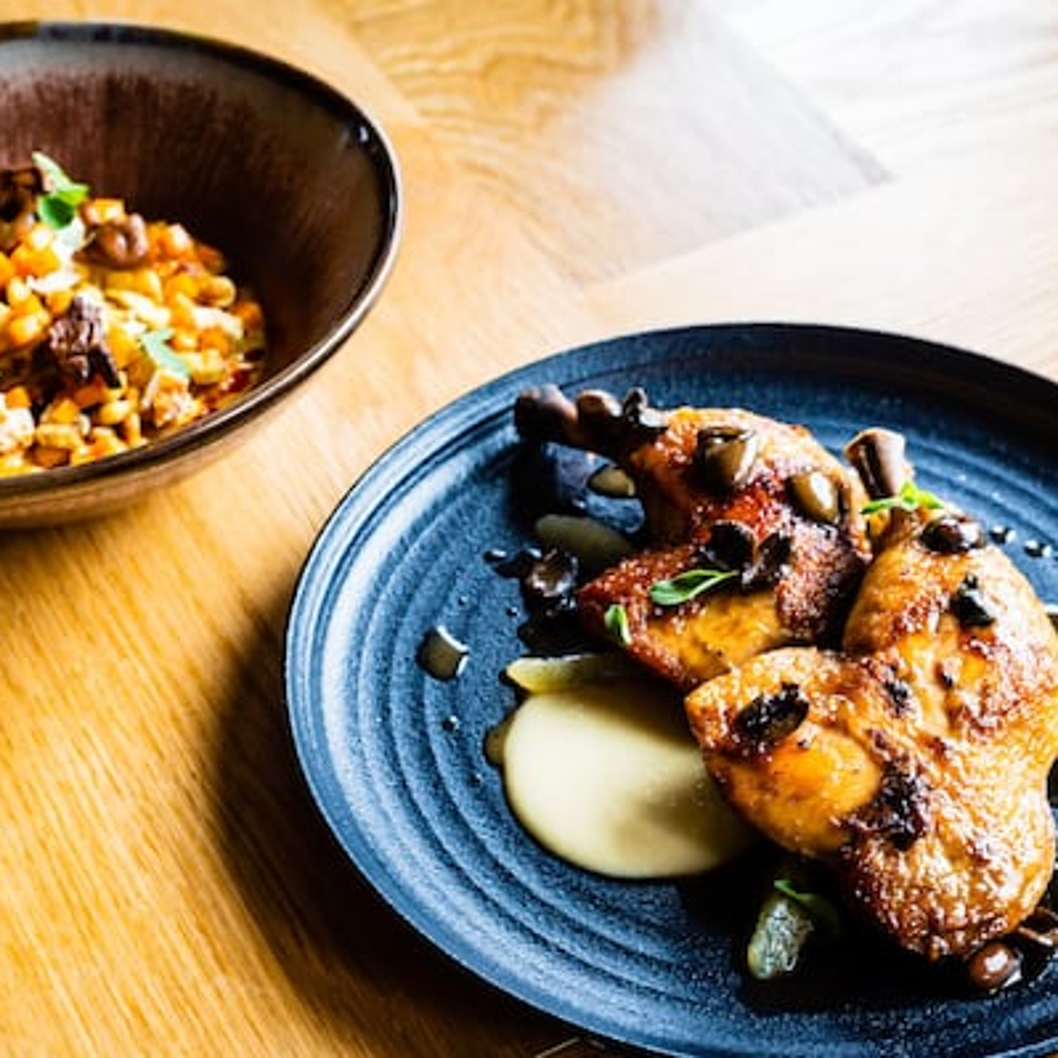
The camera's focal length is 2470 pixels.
Now determine: the food in bowl seen at 27,335 or the roasted chicken leg seen at 910,735, which is farther from the camera? The food in bowl.
What is the distance between the camera and the food on plate seen at 841,674? About 592 millimeters.
Does the white puree seen at 616,783 surpass 200 millimeters in width? Yes or no? No.
How far is the white puree seen at 616,783 from me, looking through this camera? About 610 millimeters.
